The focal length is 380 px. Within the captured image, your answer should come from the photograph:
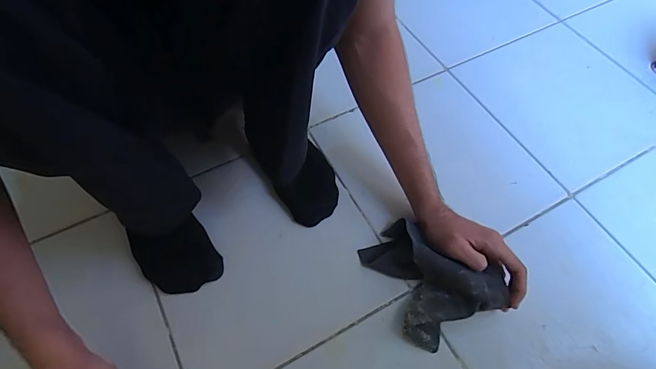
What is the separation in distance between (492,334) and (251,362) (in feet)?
0.989

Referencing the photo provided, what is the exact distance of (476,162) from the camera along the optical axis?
2.243 ft

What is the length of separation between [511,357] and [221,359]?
354 mm

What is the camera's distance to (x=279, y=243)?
1.770 feet

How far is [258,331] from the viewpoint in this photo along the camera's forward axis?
0.488 meters

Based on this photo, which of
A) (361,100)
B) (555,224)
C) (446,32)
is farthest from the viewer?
(446,32)

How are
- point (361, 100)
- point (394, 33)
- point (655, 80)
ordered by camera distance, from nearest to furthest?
point (394, 33) < point (361, 100) < point (655, 80)

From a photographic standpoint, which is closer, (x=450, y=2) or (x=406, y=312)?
(x=406, y=312)

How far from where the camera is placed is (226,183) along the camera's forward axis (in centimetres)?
56.3

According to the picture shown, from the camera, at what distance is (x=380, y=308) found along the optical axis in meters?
0.506

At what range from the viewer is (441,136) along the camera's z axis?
0.730 m

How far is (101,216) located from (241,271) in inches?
9.04

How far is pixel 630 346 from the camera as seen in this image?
0.505 m

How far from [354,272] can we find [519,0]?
0.743 m

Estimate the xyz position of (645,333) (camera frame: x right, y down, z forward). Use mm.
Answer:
(395, 185, 510)

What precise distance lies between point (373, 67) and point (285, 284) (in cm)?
30.2

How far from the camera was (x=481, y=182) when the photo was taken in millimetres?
674

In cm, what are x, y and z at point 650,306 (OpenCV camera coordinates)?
(41.6, 15.8, 52.8)

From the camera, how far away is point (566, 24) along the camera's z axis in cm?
79.8

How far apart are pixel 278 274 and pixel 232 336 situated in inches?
3.77

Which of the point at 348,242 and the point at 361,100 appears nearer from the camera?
the point at 361,100

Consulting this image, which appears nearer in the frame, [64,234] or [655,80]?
[64,234]

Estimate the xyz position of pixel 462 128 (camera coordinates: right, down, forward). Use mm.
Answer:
(244, -103, 712)
